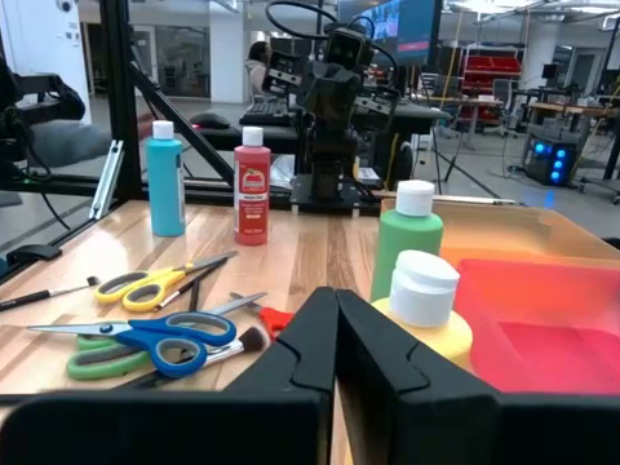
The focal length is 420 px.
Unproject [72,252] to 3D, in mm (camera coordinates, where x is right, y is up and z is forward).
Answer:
(-314, -26, 542)

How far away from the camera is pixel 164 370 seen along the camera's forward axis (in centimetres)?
31.5

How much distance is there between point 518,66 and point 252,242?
5.660m

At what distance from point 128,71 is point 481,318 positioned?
2.137 feet

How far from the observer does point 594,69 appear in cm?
498.6

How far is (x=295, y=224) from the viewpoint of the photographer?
27.47 inches

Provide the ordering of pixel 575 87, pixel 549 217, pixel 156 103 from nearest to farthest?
pixel 549 217
pixel 156 103
pixel 575 87

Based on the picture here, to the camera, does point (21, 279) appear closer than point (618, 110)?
Yes

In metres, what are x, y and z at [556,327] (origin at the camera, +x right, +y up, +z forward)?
(0.261, -0.101, 0.449)

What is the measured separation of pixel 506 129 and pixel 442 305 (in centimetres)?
627.5

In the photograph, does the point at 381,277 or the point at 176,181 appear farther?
the point at 176,181

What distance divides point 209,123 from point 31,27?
7.624 ft

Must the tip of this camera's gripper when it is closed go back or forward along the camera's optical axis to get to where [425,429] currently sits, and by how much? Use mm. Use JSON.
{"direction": "back", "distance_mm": 60}

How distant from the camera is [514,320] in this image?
453mm

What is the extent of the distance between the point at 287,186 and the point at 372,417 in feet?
2.515

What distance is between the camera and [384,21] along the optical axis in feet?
3.921

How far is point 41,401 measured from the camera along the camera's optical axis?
0.034 meters

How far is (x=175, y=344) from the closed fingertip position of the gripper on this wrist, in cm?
27.4

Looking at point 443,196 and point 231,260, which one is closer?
point 231,260

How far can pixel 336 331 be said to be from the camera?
81 mm

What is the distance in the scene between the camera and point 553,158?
16.227 ft

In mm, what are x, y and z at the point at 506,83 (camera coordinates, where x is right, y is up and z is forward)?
(2468, 1872, 5315)

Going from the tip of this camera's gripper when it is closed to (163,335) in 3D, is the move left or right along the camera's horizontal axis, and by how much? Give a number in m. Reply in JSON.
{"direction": "left", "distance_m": 0.132}

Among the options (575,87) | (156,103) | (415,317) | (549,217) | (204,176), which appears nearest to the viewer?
(415,317)

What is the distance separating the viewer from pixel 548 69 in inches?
199.41

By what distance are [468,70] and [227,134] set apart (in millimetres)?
5069

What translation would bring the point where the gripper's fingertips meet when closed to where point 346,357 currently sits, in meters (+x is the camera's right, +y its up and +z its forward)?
(0.000, -0.006, -0.024)
